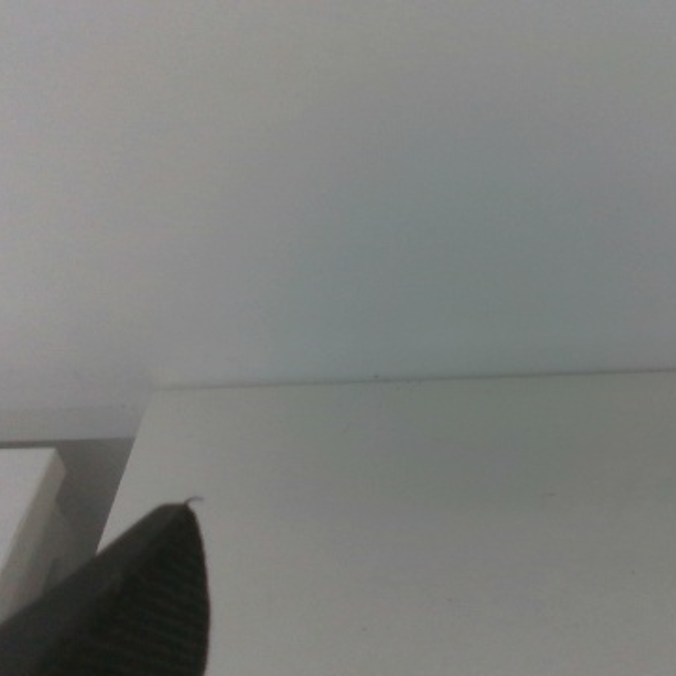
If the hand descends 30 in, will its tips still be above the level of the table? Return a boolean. false
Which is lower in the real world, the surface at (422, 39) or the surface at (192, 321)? the surface at (192, 321)
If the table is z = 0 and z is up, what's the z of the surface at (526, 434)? around 0.0 in
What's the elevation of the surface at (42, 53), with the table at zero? around 10.5 in
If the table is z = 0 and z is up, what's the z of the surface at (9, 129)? around 8.7 in
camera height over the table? around 17.6 in
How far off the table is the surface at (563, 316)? around 2.1 in
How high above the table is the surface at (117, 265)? around 4.6 in
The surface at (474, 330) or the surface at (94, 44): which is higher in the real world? the surface at (94, 44)
